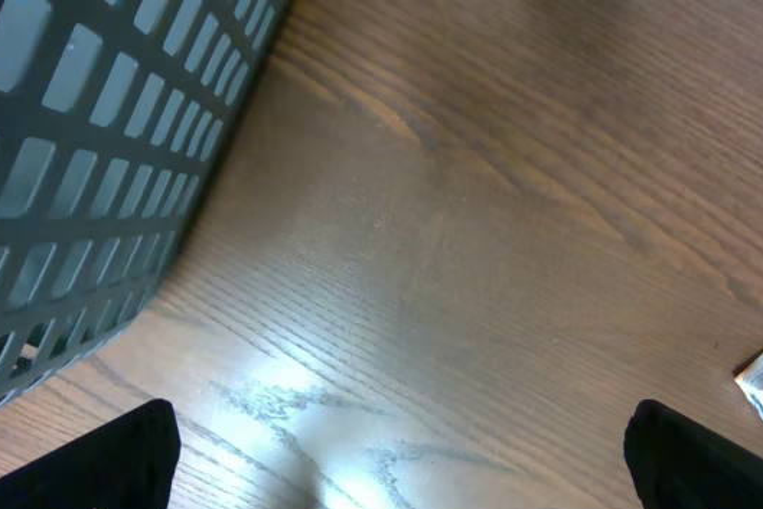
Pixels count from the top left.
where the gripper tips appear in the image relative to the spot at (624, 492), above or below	above
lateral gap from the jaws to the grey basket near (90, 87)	left 99 mm
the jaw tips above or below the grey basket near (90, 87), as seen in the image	below
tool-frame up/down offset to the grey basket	up 57 mm
